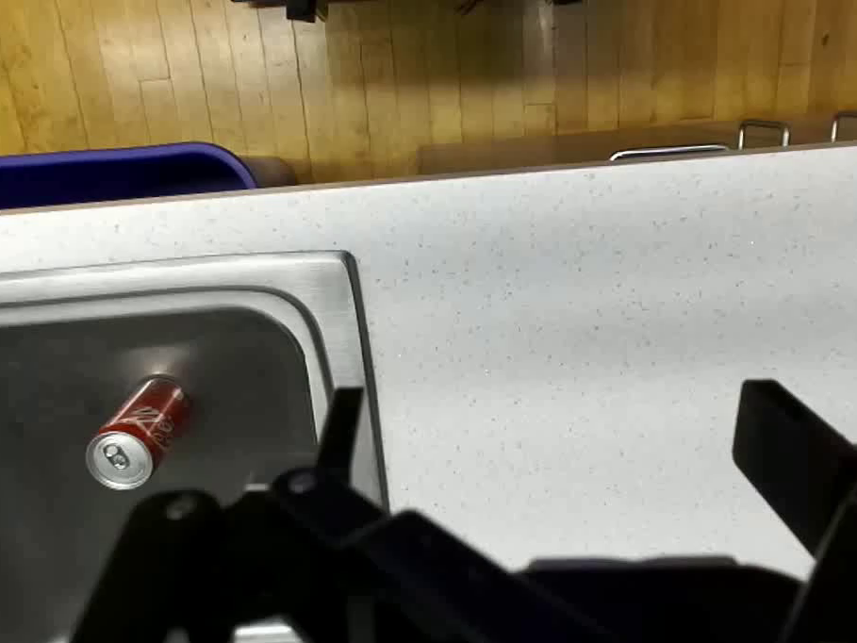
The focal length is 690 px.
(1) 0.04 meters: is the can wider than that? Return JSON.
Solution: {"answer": true}
